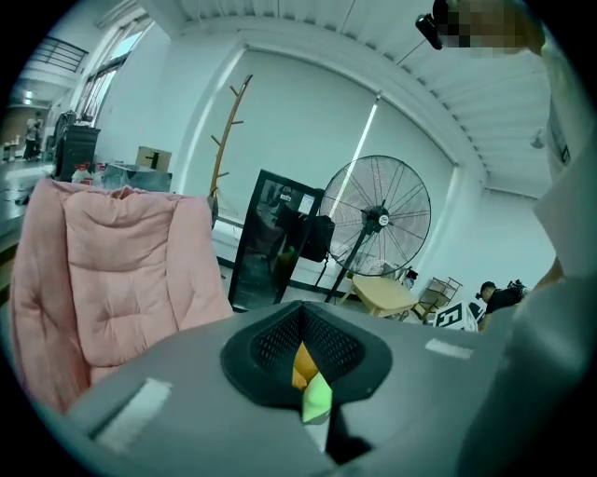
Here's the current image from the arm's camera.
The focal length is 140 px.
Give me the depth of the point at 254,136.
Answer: Somewhere near 121.1 cm.
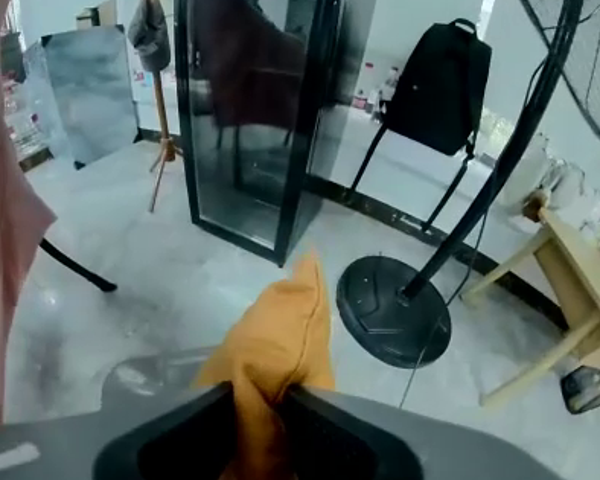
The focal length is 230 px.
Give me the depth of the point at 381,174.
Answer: Somewhere near 95.5 cm.
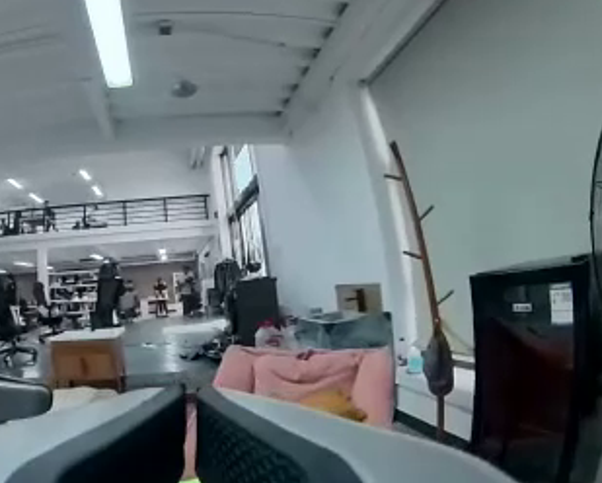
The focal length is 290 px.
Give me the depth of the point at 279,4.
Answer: Somewhere near 172.9 cm.
